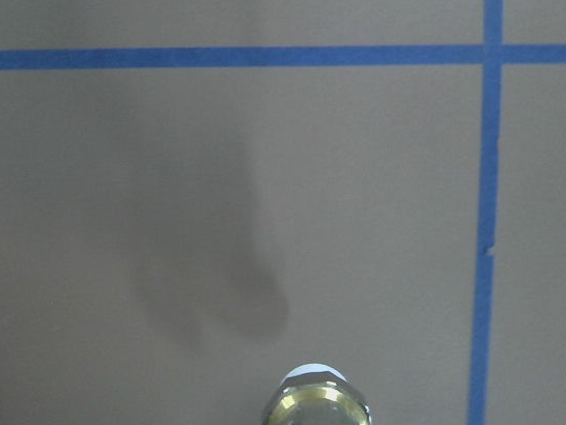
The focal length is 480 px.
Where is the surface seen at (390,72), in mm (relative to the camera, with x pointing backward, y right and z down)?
(-252, 56, -73)

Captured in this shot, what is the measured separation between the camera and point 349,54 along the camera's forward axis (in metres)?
0.251

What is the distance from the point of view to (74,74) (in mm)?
252

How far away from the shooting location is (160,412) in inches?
10.56

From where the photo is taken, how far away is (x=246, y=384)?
26.7cm

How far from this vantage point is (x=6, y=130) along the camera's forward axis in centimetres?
25.5

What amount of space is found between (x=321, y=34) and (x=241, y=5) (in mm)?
44

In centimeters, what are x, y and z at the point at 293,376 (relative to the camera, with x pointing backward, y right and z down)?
(-20.9, 0.5, 7.2)

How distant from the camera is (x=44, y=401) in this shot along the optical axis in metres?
0.268

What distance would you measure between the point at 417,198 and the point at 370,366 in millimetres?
96

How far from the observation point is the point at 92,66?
0.252m

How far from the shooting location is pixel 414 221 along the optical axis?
25.9 cm

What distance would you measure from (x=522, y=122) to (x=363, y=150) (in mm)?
86

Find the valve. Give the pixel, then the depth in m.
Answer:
(317, 417), 0.176 m

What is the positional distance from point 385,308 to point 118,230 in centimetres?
15.1
